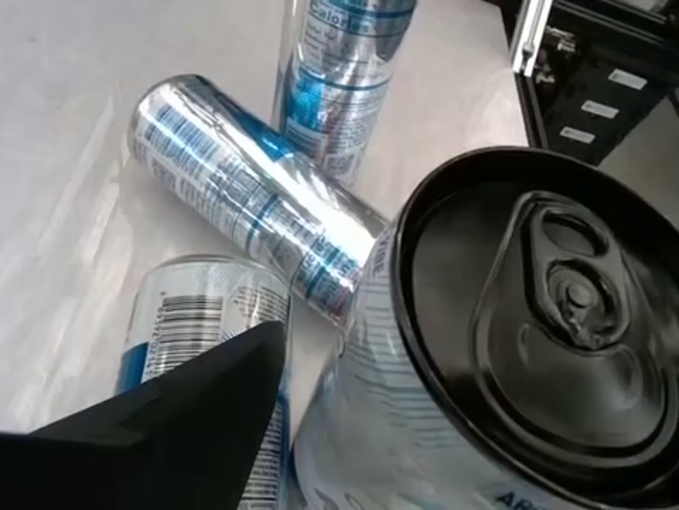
Operator: Is the can at (302, 225) positioned less than 6 in from the arm's fingertips?
Robot: yes
